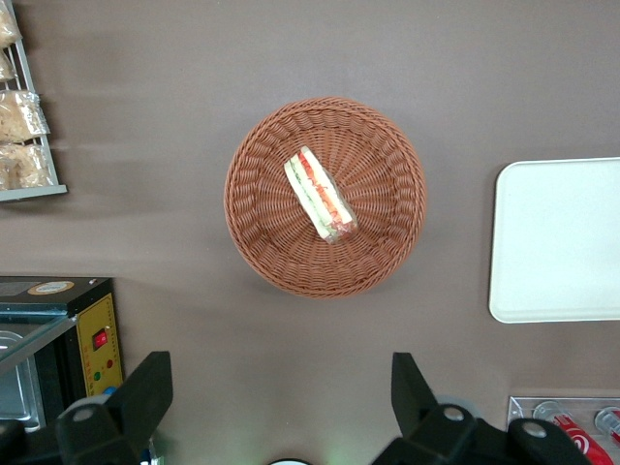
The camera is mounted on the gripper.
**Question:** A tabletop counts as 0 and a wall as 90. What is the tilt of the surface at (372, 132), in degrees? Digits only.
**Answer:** 61

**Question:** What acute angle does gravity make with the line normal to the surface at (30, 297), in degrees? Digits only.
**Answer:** 89

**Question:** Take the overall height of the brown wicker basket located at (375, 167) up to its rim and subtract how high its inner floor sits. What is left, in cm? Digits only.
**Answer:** 4.6

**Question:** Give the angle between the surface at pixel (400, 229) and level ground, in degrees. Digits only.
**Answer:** 58

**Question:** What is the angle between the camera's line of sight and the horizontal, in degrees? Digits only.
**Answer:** 78

